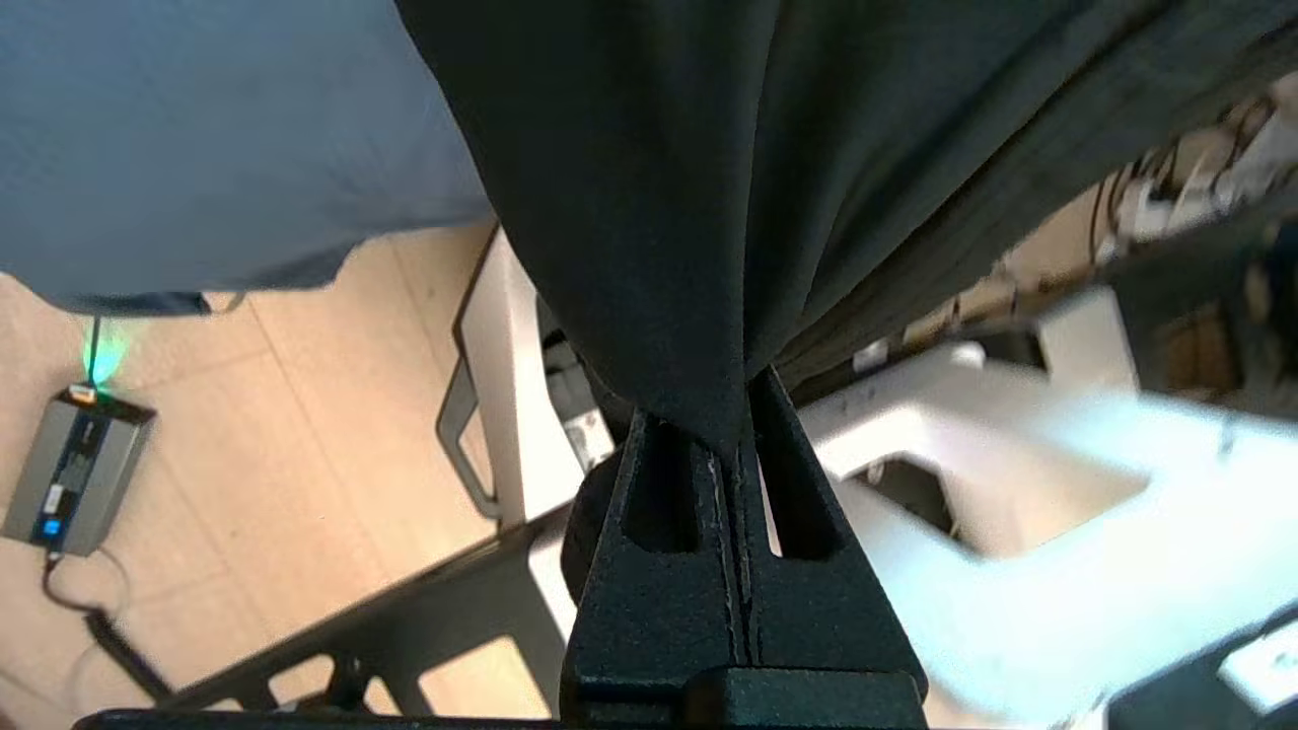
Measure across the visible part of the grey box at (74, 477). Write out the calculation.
True span ≈ 22.2 cm
Opposite edges: (46, 547), (109, 392)
Span in pixels = √((109 - 46)² + (547 - 392)²) = 167 px
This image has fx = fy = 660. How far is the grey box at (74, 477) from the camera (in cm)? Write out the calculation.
Distance from the camera = focal length × true span / span in pixels = 660 × 22.2 / 167 = 87.7 cm
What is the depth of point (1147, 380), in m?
0.403
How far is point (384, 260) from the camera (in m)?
0.840
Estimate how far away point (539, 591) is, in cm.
35.2
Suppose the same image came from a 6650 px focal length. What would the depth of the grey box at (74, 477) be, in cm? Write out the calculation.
Distance from the camera = focal length × true span / span in pixels = 6650 × 22.2 / 167 = 884.0 cm
